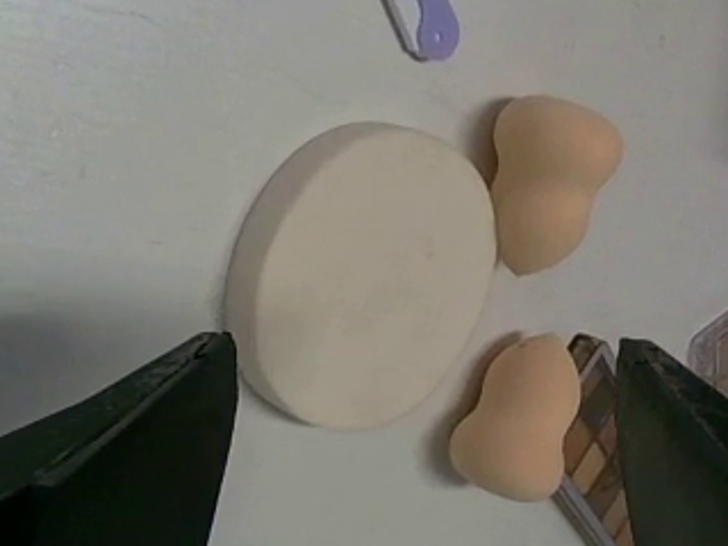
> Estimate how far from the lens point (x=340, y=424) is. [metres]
0.255 metres.
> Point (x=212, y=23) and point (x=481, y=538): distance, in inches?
8.6 inches.
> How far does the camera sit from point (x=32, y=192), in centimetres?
19.6 centimetres.
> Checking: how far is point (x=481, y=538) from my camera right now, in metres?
0.337 metres.
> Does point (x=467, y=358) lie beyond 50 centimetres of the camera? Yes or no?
No.
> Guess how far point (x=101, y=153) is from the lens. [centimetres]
20.3 centimetres.
